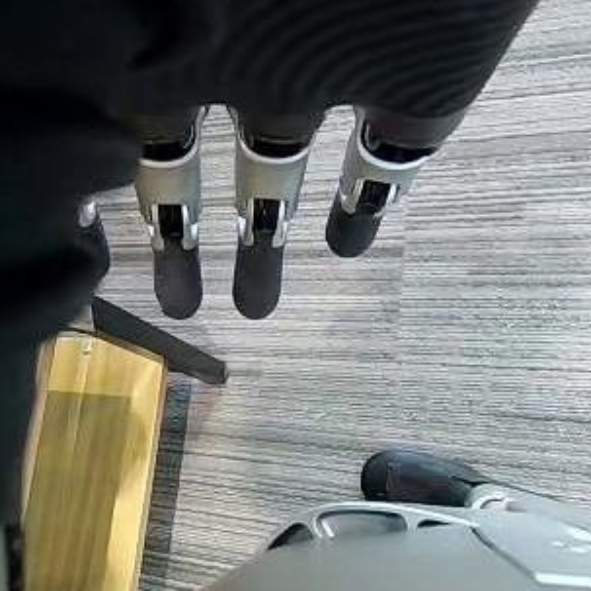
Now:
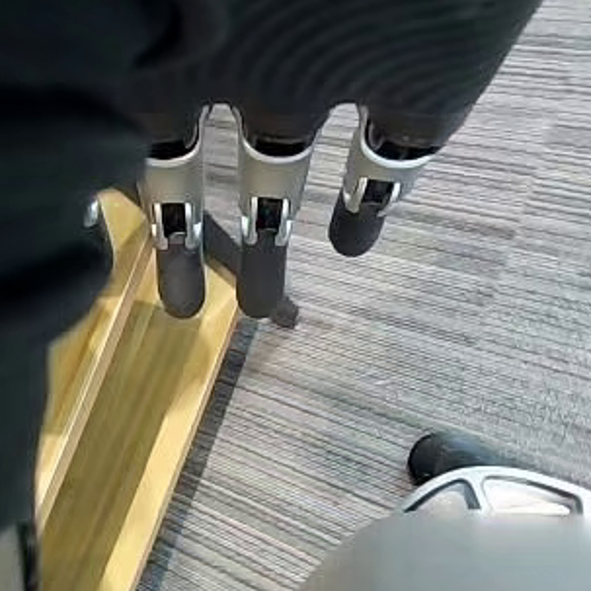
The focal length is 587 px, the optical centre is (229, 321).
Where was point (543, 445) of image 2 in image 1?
[479, 439]
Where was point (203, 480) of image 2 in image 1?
[172, 556]
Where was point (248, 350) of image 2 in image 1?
[187, 414]
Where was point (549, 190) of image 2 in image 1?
[423, 204]
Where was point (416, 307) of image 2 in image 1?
[332, 336]
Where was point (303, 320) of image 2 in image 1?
[232, 373]
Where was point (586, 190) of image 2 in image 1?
[455, 197]
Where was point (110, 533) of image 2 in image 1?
out of view
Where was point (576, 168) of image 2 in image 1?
[442, 178]
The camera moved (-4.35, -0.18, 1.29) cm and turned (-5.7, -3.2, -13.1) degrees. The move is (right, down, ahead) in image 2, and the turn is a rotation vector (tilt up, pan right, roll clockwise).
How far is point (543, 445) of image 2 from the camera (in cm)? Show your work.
Match in image 1: (479, 439)
Lens distortion: small
Corrected for the turn = (479, 439) rotated by (5.7, 3.2, 13.1) degrees = (486, 439)
Shift in x = 486 - 543 = -57 px
Pixels from centre = 486 - 229 = 257 px
Depth = (focal length * move right - pixels from centre * move ahead) / shift = (587 * (-4.35) - 257 * 1.29) / (-57) = (-2553.45 - 331.53) / (-57) = -2884.98 / (-57) = 50.6 cm
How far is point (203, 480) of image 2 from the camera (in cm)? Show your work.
Match in image 1: (172, 556)
Lens distortion: small
Corrected for the turn = (172, 556) rotated by (5.7, 3.2, 13.1) degrees = (163, 476)
Shift in x = 163 - 203 = -40 px
Pixels from centre = 163 - 229 = -66 px
Depth = (focal length * move right - pixels from centre * move ahead) / shift = (587 * (-4.35) - (-66) * 1.29) / (-40) = (-2553.45 - (-85.14)) / (-40) = -2468.31 / (-40) = 61.7 cm
